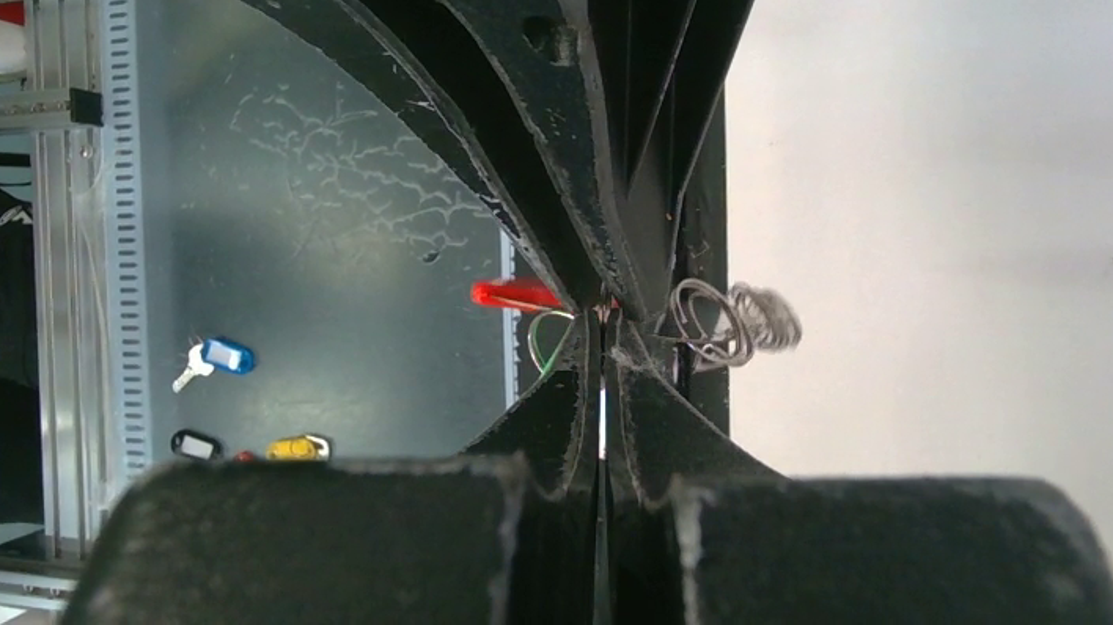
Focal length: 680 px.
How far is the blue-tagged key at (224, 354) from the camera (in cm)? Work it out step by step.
Physical span ≈ 4.7 cm
Endpoints: (203, 345), (254, 367)
Span in pixels = √((254 - 203)² + (367 - 345)²) = 56 px
Distance from the camera = focal length × physical span / span in pixels = 680 × 4.7 / 56 = 57.1 cm
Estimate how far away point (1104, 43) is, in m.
0.41
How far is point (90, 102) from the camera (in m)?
0.57
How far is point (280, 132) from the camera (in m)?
0.54
